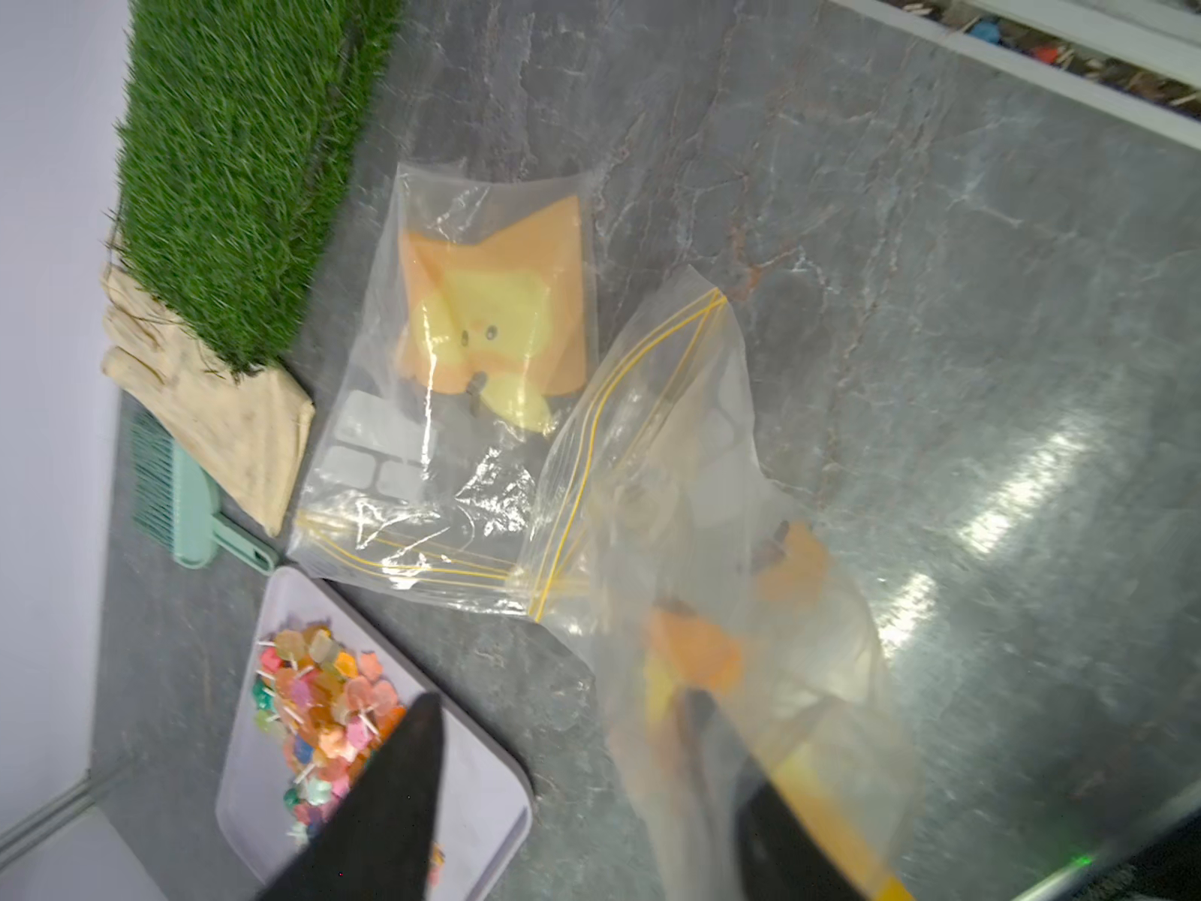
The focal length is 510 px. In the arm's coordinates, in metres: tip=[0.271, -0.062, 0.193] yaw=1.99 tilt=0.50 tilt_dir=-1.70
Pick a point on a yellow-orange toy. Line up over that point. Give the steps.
Yellow-orange toy: at (456, 374)
Going straight down, the gripper lands at: (712, 474)
Gap right in the image ≈ -0.147 m
Gap up in the image ≈ 0.041 m
Image right, in the arm's axes = (cos(yaw), sin(yaw)) = (cos(1.99), sin(1.99)) = (-0.407, 0.913)
Image up, in the arm's axes = (-sin(yaw), cos(yaw)) = (-0.913, -0.407)
Move = gap right × image right + gap up × image up = -0.147 × (-0.407, 0.913) + 0.041 × (-0.913, -0.407) = (0.022, -0.151) m
Target = tip + move = (0.271, -0.062) + (0.022, -0.151) = (0.293, -0.213) m
Length of the move = √(0.022² + (-0.151)²) = 0.153 m
Already lined up (within 0.02 m)? 0.153 ≥ 0.02, so no
